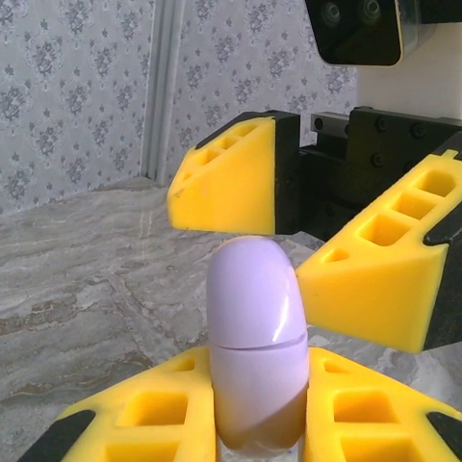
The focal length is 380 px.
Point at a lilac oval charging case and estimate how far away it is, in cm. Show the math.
Location: (256, 324)
Edge pixels: (210, 350), (306, 344)
Apparent span = √((306 − 210)² + (350 − 344)²) = 96 px
Physical span ≈ 1.9 cm
Depth = focal length × physical span / apparent span = 380 × 1.9 / 96 = 7.5 cm
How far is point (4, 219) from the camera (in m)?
0.577
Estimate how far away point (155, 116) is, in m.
0.841
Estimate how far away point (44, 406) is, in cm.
33.5
